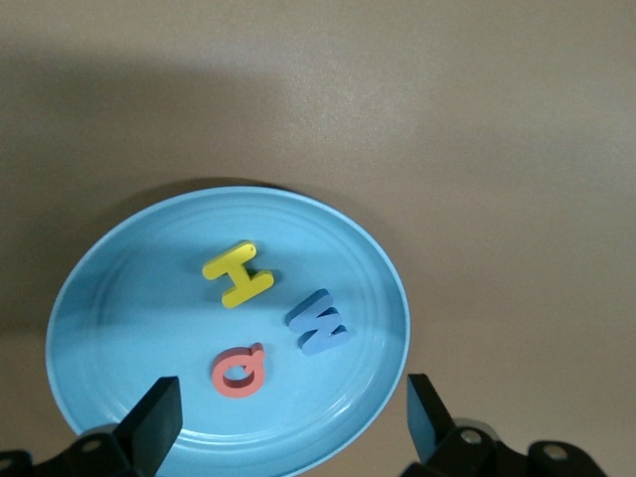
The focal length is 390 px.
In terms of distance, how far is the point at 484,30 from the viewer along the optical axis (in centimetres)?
21.1

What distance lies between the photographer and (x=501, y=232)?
0.256m

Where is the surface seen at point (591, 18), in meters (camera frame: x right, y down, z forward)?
(0.158, -0.129, 0.222)

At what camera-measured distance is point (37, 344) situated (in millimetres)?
213

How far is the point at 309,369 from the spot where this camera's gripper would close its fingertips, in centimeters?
9.3

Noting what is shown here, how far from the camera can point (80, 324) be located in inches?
7.87

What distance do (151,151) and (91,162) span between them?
2.9 centimetres

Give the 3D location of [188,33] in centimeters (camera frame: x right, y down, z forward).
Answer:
(-6.3, -9.9, 18.2)

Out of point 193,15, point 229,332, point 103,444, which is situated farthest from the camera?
point 229,332

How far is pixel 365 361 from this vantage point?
25.6 centimetres

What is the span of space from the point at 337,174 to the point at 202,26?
0.327 ft

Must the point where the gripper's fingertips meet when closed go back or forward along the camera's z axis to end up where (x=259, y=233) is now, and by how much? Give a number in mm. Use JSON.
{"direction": "forward", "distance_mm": 51}

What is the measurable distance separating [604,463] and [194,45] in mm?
489

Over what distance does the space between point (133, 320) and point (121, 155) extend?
0.092 metres

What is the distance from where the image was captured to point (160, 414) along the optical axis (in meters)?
0.130

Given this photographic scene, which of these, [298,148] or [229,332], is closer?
[298,148]

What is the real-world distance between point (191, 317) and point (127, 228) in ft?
0.228

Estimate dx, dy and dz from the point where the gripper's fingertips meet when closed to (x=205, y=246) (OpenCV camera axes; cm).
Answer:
(-5.3, -5.6, 4.8)

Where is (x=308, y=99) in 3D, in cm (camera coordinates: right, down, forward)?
(-0.6, -7.4, 20.3)

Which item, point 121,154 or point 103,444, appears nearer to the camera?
point 103,444

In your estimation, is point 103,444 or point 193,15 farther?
point 193,15

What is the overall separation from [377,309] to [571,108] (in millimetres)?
175

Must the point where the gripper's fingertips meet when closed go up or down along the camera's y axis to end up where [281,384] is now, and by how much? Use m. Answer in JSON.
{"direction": "down", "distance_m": 0.035}

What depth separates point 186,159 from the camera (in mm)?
199

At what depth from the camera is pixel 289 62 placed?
19.5 cm

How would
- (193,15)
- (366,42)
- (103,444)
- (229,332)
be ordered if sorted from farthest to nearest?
1. (229,332)
2. (366,42)
3. (193,15)
4. (103,444)

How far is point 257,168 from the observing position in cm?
20.9
